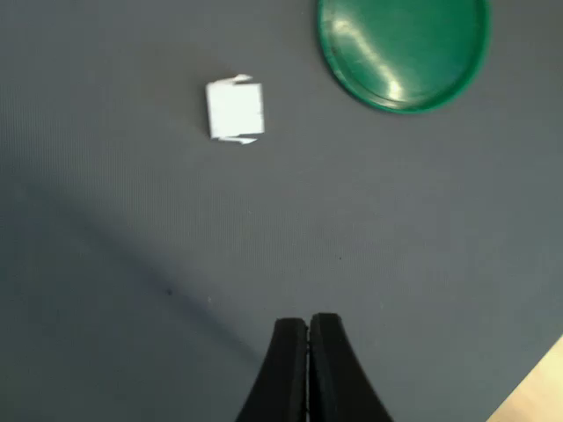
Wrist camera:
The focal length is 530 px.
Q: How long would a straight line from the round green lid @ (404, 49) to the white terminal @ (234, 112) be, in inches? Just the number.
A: 3.6
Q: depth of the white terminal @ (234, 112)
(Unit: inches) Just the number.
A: 9.6
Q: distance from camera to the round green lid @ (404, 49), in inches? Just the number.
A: 10.5
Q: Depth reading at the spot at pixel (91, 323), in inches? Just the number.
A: 10.0
